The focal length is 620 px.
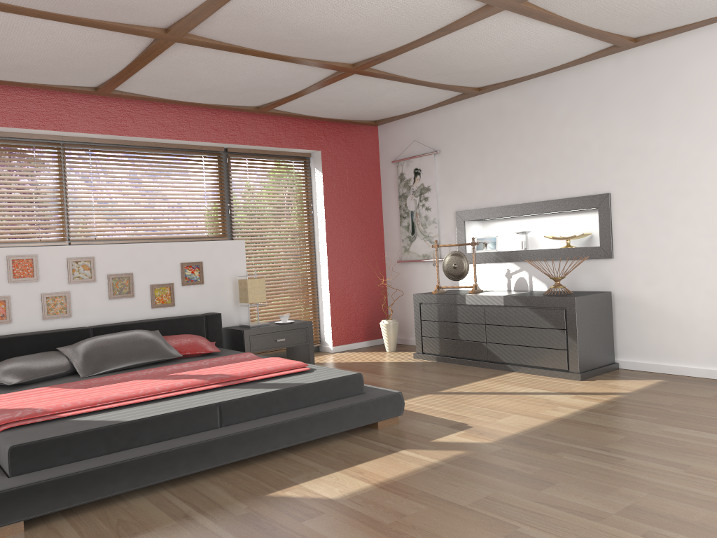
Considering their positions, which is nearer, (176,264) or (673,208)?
(673,208)

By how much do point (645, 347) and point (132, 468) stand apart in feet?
12.3

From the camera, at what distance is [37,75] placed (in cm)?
420

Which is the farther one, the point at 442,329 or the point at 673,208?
the point at 442,329

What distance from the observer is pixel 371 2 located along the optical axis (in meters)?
3.31

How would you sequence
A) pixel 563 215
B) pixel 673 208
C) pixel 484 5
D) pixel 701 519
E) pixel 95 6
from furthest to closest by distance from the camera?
pixel 563 215 > pixel 673 208 > pixel 484 5 > pixel 95 6 > pixel 701 519

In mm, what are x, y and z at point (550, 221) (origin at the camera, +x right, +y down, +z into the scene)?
(1720, -423, 5557)

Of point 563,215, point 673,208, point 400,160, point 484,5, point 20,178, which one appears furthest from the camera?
point 400,160

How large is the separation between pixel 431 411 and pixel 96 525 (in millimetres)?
2066

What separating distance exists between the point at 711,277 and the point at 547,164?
159 cm

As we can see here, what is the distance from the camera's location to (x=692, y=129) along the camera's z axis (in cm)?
434

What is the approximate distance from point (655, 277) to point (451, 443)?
2.37 m

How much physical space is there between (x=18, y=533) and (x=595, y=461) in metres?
2.43

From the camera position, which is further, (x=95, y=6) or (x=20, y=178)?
(x=20, y=178)

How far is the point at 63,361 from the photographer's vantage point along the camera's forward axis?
13.5 feet

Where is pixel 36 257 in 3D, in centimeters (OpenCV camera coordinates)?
(-241, -9, 464)

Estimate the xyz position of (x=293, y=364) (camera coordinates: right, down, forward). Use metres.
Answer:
(-0.40, 0.59, 3.80)

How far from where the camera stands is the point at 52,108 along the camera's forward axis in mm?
4834

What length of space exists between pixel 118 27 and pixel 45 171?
1920mm

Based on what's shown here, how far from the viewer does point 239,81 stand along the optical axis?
4.57 m

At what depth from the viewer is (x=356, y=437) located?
3.41 meters

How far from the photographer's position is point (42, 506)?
2427 mm

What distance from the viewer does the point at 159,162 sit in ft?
18.2
